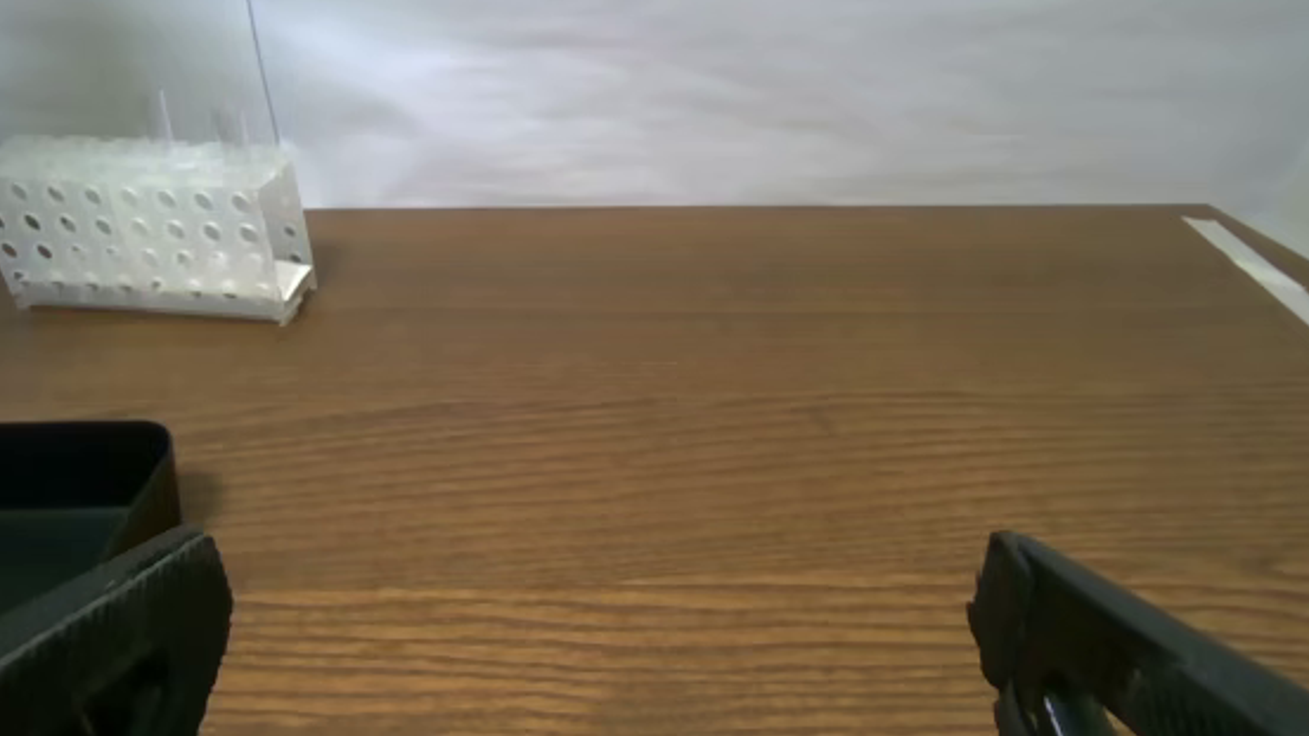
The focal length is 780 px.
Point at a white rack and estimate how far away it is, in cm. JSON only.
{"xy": [131, 223], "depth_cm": 44.5}
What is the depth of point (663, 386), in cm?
42.6
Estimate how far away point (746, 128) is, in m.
0.605
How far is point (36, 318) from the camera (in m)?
0.473
